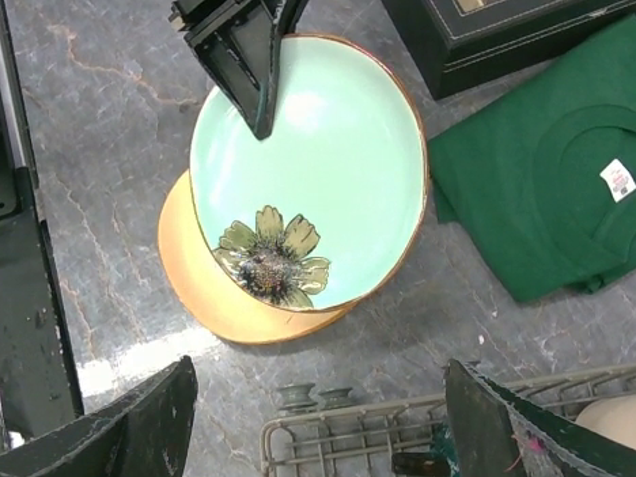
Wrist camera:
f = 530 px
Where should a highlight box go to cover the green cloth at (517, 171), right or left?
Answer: Right
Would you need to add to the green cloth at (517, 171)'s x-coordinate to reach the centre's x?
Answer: No
